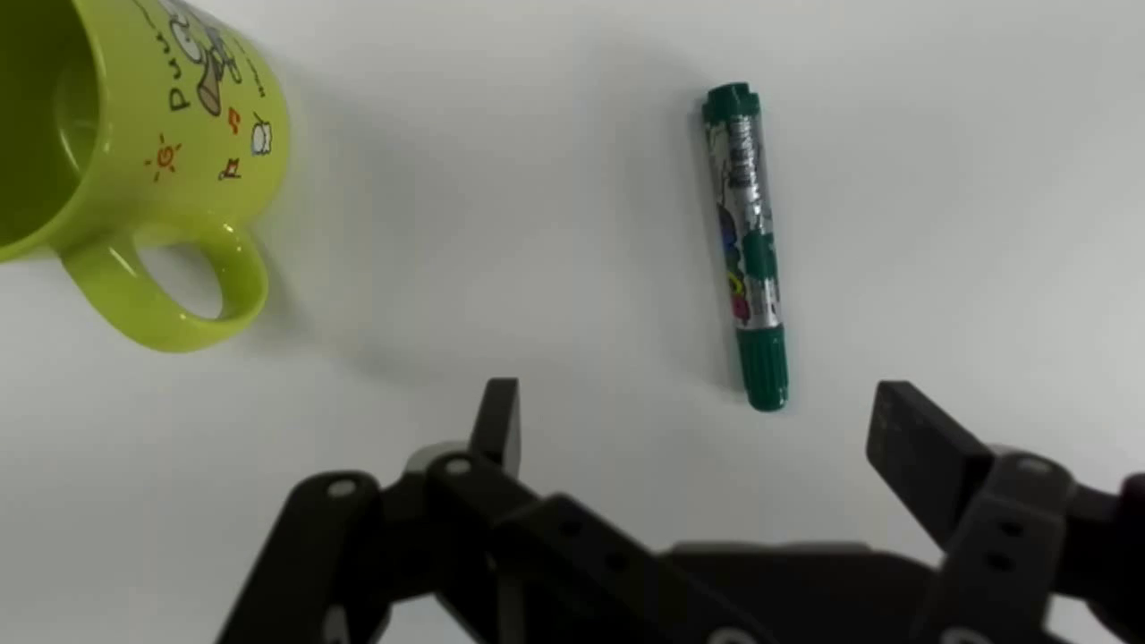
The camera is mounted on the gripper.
Prompt: Jaw opening for the marker (centimeters)? It may not be in the frame, in which case answer can't see it.
Response: 1.8 cm

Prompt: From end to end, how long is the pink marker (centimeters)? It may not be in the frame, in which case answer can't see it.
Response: can't see it

Prompt: Point to the mug. It may not be in the frame, in which case answer can't see it.
Response: (196, 152)

